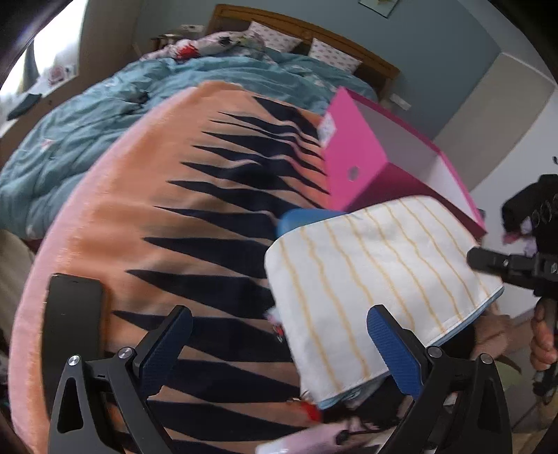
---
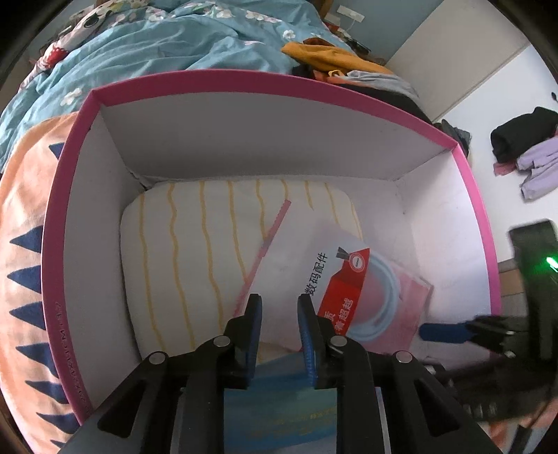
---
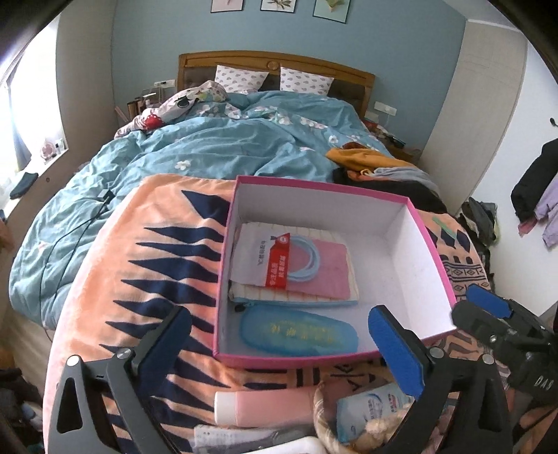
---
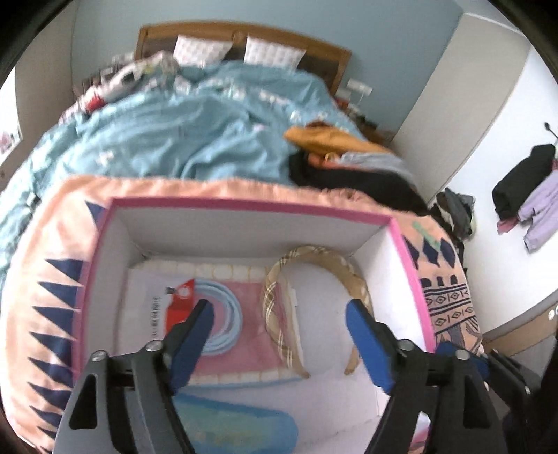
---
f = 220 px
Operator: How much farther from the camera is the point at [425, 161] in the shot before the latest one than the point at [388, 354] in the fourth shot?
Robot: 69.1 inches.
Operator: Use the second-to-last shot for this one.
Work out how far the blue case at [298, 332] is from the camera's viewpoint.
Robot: 9.4 inches.
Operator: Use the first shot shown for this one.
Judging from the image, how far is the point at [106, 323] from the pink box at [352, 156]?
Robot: 12.1 inches.
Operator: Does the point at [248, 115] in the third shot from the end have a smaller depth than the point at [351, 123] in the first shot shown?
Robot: Yes.
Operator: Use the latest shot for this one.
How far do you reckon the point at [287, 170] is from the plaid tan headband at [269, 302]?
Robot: 17.1 inches.
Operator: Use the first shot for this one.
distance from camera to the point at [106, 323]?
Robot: 4.8 inches.
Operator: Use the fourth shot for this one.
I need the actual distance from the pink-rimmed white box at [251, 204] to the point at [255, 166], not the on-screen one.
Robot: 14.2 inches.
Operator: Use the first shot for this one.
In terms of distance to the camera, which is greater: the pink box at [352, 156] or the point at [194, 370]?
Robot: The pink box at [352, 156].
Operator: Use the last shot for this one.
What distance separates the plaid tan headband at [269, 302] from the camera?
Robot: 8.1 inches.
